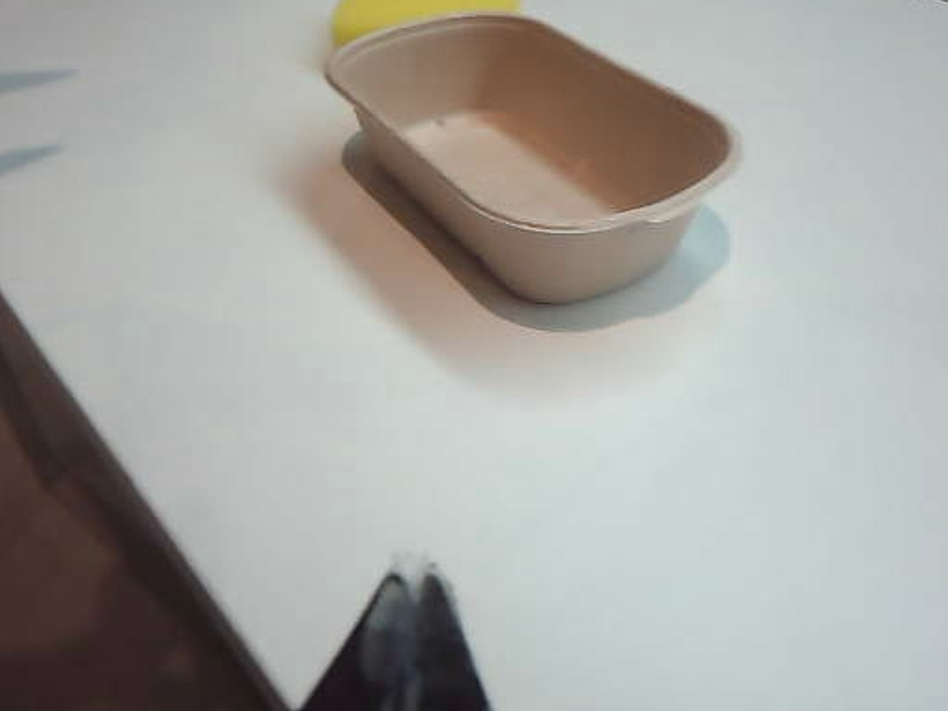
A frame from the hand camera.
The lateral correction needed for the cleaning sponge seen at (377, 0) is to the left.
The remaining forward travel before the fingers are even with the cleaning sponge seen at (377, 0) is 0.426 m.
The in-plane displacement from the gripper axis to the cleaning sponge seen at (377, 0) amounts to 0.062 m to the left and 0.045 m down.
